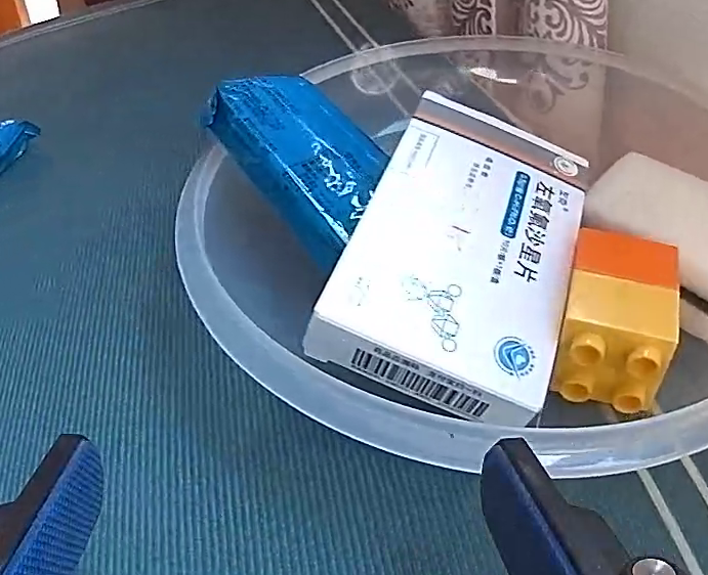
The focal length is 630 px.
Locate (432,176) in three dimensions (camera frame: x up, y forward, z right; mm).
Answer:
(33, 188, 24)

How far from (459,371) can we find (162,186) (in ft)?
0.594

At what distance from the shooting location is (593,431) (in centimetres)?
12.6

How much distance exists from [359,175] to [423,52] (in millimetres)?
112

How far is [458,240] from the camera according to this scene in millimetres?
176

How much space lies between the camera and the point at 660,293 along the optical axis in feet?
0.516

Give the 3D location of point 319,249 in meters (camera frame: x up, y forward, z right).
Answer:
(0.012, 0.201, -0.011)

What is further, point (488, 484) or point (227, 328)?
point (227, 328)

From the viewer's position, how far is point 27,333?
8.41 inches

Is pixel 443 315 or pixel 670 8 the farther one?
pixel 670 8

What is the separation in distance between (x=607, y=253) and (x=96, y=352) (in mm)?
167

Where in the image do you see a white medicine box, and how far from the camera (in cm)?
(452,258), 17.2 cm

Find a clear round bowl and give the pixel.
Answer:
(247,361)

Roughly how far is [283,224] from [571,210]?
0.099m

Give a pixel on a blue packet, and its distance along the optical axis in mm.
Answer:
(298, 166), 204 mm

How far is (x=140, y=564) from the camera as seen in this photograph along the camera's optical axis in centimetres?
14.7

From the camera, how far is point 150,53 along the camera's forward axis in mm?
406

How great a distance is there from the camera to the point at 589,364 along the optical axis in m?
0.158

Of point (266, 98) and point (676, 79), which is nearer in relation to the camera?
point (266, 98)

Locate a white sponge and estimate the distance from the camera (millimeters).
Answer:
(677,212), 183 millimeters

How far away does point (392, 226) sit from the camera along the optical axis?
174 mm
